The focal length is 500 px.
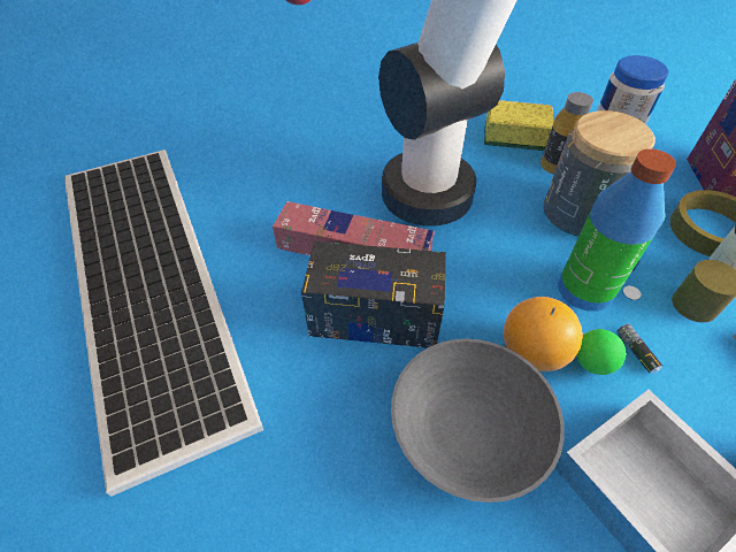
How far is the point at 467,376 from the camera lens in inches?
18.19

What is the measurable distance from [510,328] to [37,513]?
426 millimetres

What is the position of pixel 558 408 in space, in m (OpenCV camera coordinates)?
(0.158, 0.110, 0.411)

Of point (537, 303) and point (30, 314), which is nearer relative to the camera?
point (537, 303)

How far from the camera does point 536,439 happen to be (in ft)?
1.37

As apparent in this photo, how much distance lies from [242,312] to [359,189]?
23.0 centimetres

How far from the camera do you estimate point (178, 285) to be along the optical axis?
525 mm

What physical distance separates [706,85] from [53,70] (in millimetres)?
1083

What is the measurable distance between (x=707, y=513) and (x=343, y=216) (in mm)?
426

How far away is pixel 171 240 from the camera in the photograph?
1.870ft

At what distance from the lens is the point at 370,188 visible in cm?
64.8

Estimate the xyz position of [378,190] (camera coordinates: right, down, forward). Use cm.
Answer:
(1.4, -11.1, 64.5)

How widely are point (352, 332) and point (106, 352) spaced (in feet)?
0.77

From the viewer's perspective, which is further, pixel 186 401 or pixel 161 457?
pixel 186 401

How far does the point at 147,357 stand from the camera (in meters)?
0.47

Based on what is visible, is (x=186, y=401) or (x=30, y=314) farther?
(x=30, y=314)

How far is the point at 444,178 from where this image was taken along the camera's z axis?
1.891ft

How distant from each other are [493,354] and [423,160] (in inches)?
9.13

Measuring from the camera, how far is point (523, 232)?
1.954 ft

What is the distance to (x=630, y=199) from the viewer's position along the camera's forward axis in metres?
0.42

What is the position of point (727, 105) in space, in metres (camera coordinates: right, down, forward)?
(0.437, -0.208, 0.603)
